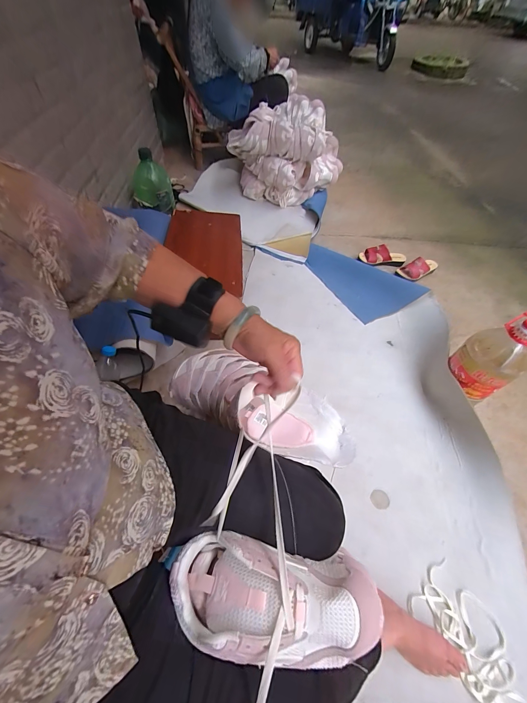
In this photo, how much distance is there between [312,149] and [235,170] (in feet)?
1.824

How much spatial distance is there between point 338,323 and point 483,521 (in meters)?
0.706

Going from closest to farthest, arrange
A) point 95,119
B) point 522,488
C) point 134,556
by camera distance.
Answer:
point 134,556
point 522,488
point 95,119

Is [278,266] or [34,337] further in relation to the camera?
[278,266]

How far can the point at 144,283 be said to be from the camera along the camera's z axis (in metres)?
0.329

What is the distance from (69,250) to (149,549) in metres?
0.305

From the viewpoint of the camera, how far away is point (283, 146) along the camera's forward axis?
1.300 meters

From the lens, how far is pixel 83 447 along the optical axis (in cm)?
20.8

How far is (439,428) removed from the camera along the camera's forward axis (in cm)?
83.4

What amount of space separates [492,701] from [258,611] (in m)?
0.634

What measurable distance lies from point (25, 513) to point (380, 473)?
798 millimetres

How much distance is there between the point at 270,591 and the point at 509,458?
90.1cm

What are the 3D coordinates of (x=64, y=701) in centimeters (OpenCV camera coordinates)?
(-16.8, 29.7, 24.0)

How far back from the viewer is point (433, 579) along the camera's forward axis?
646 millimetres

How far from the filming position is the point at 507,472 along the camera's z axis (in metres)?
0.815

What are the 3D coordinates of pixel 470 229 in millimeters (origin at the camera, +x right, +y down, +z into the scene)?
(1094, -644, 1500)

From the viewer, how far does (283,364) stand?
33.2 cm

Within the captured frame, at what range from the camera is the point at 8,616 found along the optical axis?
0.514 ft

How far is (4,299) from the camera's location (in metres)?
0.171

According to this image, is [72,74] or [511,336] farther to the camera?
[72,74]

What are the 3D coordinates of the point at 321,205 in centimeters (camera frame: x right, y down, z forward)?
(31.1, -78.1, 151.8)

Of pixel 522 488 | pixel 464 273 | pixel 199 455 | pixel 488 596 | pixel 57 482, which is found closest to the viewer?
pixel 57 482

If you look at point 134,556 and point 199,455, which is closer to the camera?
point 134,556
